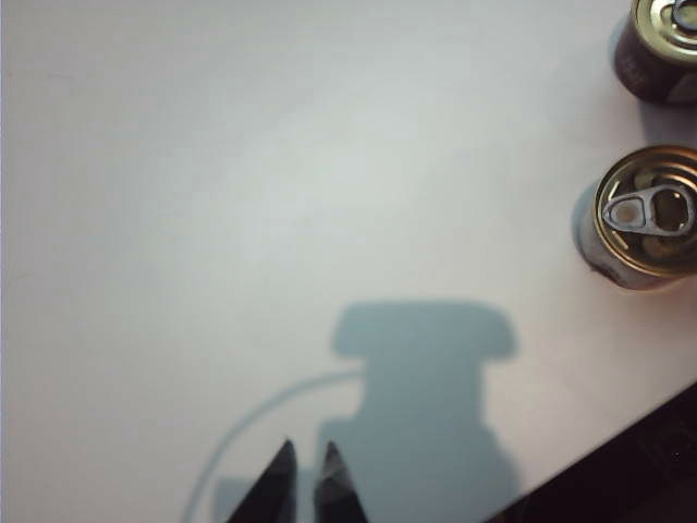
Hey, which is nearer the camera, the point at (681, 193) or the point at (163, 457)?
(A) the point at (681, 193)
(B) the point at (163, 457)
(A)
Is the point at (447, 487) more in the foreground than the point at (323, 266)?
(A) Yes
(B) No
(A)
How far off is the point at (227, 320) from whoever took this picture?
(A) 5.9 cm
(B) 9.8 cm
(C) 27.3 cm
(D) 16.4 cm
(C)
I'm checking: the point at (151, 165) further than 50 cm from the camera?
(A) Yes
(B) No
(B)
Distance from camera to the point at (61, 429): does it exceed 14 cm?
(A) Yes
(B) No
(A)
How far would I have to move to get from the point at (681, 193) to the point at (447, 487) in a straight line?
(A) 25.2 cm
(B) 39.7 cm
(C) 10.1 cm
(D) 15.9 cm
(D)
